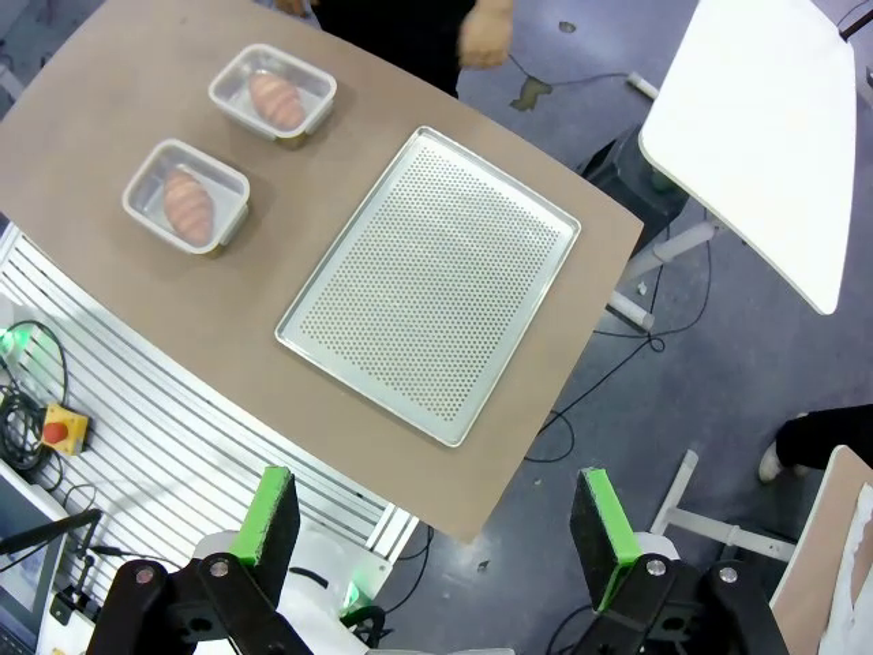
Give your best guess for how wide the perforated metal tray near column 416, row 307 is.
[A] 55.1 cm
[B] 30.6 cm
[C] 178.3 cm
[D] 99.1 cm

B

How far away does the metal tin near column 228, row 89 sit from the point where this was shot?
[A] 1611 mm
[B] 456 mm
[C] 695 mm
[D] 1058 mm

C

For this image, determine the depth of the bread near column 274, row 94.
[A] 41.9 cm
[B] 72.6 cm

B

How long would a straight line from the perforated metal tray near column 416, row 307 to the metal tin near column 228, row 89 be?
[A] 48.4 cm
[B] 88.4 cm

A

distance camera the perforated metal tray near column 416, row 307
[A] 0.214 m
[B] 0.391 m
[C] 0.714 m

C

